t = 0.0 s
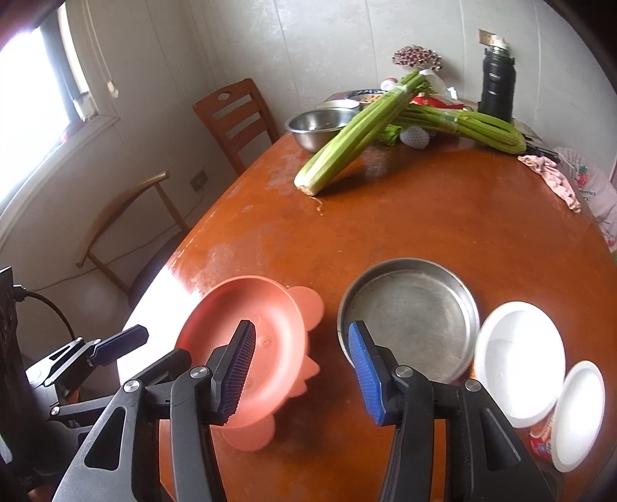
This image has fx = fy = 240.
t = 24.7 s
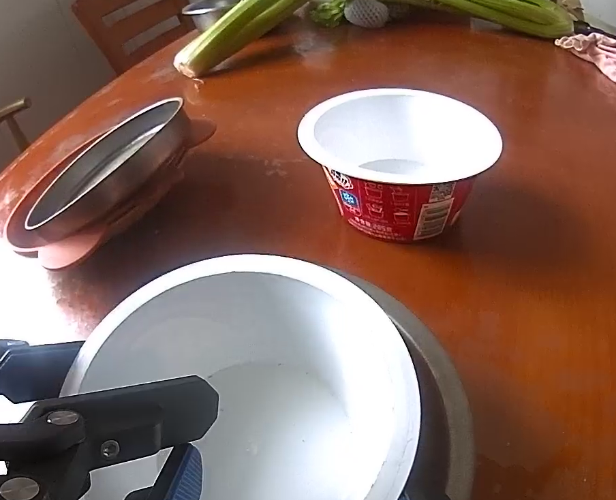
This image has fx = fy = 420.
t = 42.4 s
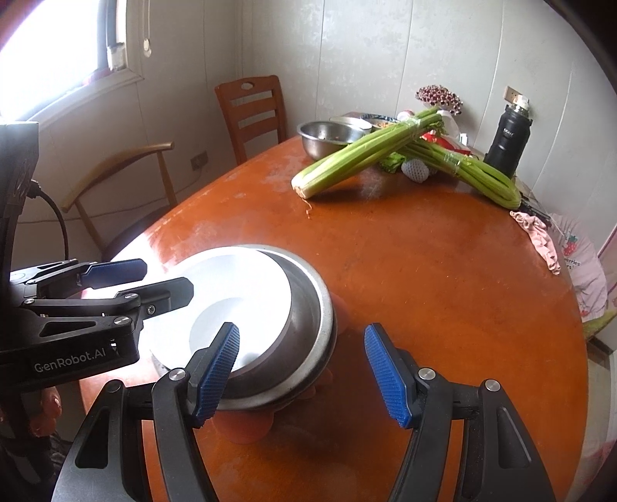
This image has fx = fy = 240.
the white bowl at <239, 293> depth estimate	174 millimetres
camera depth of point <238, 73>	984 millimetres
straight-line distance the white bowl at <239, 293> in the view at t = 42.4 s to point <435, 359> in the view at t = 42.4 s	208 millimetres
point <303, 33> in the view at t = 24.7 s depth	560 millimetres
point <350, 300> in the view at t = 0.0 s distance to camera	229 millimetres
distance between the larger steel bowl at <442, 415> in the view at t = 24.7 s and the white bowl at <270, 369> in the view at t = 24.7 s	68 millimetres
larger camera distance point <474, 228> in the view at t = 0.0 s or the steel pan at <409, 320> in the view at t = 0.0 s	point <474, 228> in the view at t = 0.0 s
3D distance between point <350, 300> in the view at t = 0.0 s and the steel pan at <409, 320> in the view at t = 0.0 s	64 millimetres
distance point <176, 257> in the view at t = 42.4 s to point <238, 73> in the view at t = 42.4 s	1284 millimetres
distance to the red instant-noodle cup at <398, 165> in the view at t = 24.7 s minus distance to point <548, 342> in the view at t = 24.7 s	96 millimetres
